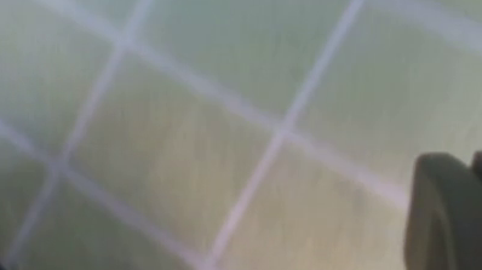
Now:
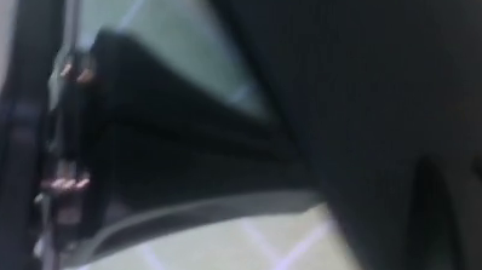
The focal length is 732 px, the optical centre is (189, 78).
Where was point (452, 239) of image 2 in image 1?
on the gripper
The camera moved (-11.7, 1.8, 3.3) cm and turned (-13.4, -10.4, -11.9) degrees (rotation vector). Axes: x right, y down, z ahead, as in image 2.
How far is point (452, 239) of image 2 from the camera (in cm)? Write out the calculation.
Match in image 1: it moves with the camera, so can't triangulate
Depth ≈ 9.6 cm
